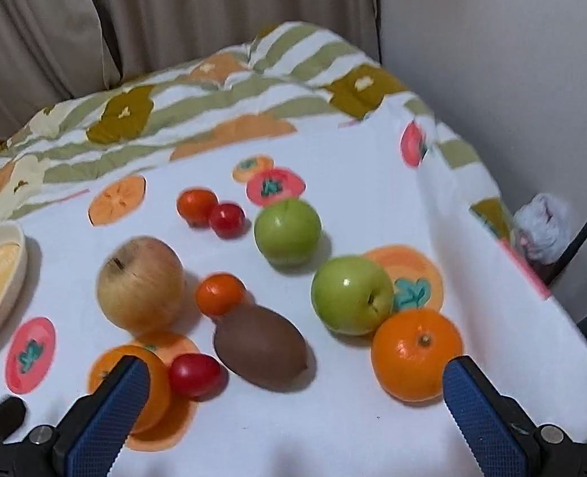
- Can you tell me whether the striped floral quilt at (192, 100) or the brown kiwi at (261, 349) is closer to the camera?
- The brown kiwi
- Tell me how far into the scene the yellow-red apple at (141, 284) sits, measured from the camera. (Unit: centimeters)
- 21.7 centimeters
- The point at (18, 364) is it farther from camera than the low table at (294, 468)?
- Yes
- How far is it from the yellow-red apple at (141, 284) over to the striped floral quilt at (192, 100)? (Unit: centimeters)
- 74.2 centimeters
- does the point at (351, 103) sit closer to the lens than the point at (564, 89) does
- No
